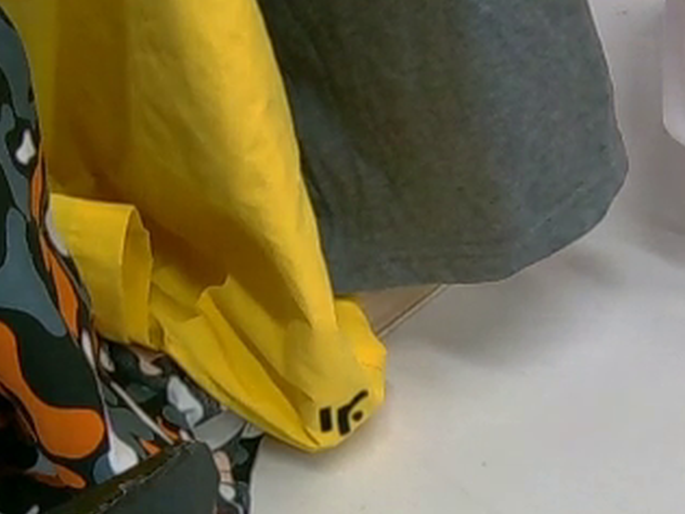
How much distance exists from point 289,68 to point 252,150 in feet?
0.206

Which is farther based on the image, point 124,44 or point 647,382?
point 647,382

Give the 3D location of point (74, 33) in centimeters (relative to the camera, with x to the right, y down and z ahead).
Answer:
(-11.3, -9.5, 39.8)

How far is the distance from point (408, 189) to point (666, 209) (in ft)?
0.738

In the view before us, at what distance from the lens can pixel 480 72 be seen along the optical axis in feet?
1.163

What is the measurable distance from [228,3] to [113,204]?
0.128 meters

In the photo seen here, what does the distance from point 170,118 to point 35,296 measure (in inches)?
4.59

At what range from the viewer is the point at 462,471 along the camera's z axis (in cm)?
43.7

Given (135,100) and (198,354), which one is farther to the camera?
(198,354)

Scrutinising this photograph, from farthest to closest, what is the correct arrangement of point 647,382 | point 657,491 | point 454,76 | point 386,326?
point 386,326 → point 647,382 → point 657,491 → point 454,76

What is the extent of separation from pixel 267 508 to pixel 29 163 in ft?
0.749

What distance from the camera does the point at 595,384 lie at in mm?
456

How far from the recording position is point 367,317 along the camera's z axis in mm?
515

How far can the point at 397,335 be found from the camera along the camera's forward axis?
52.5 cm

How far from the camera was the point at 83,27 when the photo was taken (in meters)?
0.393

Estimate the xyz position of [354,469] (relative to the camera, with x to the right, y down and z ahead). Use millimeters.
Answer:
(6, 116, 456)

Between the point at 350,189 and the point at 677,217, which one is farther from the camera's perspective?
the point at 677,217

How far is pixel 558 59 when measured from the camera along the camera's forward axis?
369mm

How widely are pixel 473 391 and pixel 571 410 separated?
2.27 inches

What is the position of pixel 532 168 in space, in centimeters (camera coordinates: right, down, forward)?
(8.6, -4.0, 38.4)

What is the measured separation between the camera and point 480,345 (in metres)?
0.500

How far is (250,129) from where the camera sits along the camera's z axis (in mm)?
350

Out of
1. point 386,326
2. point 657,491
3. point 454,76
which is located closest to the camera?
point 454,76
